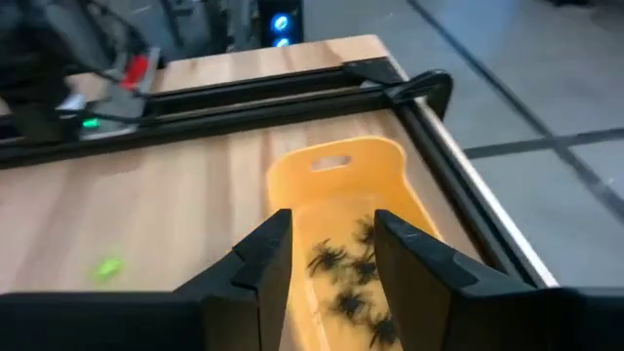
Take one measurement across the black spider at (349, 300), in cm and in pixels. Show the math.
True span: about 2.1 cm
Endpoints: (338, 293), (365, 311)
Apparent span = sqrt((365 - 338)^2 + (311 - 293)^2) = 32 px
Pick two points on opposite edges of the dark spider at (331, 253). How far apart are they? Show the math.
True span: about 2.4 cm
Endpoints: (312, 259), (343, 250)
Apparent span = sqrt((343 - 312)^2 + (259 - 250)^2) = 32 px
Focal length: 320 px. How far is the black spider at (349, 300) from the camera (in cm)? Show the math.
Distance = focal length * true span / apparent span = 320 * 2.1 / 32 = 21.0 cm
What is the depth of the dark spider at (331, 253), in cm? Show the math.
Distance = focal length * true span / apparent span = 320 * 2.4 / 32 = 24.0 cm
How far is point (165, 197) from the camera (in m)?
0.293
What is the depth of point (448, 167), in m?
0.283
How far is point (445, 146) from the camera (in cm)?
29.8
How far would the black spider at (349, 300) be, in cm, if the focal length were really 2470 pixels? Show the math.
Distance = focal length * true span / apparent span = 2470 * 2.1 / 32 = 162.1 cm
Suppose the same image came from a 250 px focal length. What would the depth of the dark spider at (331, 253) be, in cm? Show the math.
Distance = focal length * true span / apparent span = 250 * 2.4 / 32 = 18.8 cm
